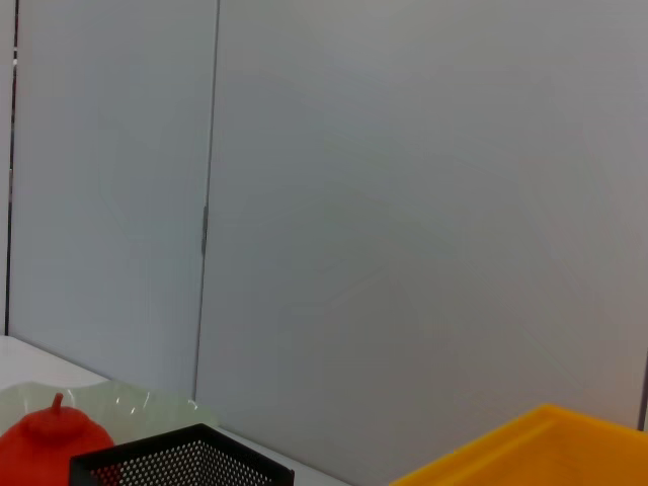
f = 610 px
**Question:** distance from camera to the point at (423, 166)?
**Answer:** Approx. 45.2 centimeters.

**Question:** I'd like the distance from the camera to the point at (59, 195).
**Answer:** Approx. 76.2 centimeters.

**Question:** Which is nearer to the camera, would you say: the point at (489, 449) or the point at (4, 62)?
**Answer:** The point at (489, 449).

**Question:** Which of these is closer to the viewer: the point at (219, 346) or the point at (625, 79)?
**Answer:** The point at (625, 79).

